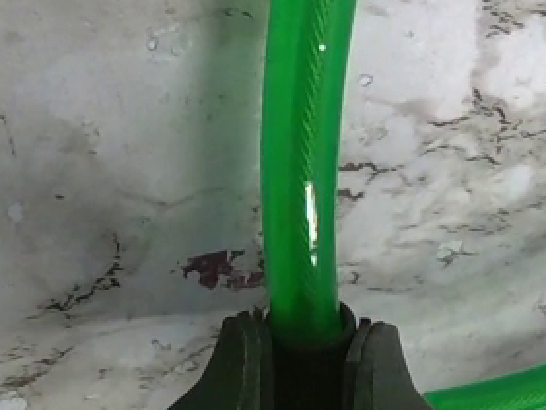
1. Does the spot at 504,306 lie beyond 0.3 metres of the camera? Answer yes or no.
No.
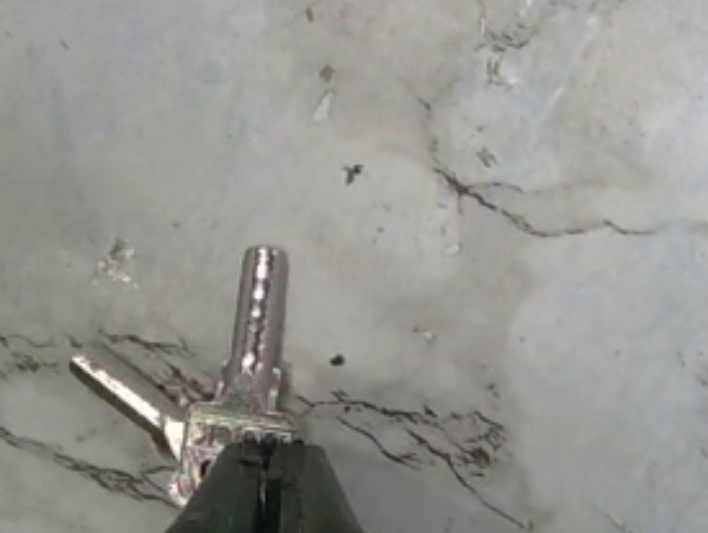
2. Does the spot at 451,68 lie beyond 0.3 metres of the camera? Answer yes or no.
No.
